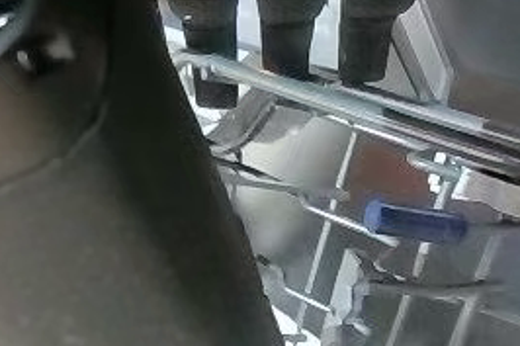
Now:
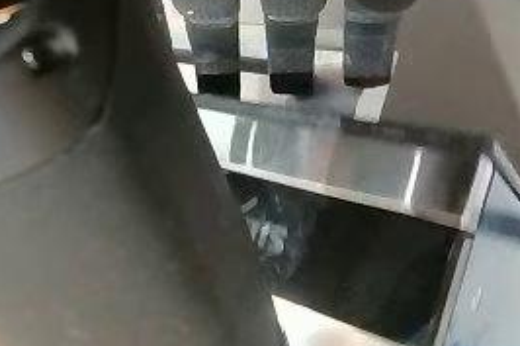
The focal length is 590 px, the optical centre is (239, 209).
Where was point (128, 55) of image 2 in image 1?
on the gripper
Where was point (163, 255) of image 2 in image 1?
on the gripper
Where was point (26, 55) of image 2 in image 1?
on the gripper
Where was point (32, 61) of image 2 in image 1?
on the gripper
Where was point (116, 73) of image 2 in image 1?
on the gripper
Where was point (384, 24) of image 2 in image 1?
on the gripper
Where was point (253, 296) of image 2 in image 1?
on the gripper
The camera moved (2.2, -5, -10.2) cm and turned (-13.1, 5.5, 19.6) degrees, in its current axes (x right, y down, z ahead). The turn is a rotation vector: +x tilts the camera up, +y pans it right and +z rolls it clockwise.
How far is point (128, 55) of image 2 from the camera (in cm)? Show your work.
Same point in image 1: it moves with the camera, so can't triangulate
Estimated depth ~ 5.5 cm
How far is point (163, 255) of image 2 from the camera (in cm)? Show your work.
Same point in image 1: it moves with the camera, so can't triangulate
Estimated depth ~ 6.3 cm
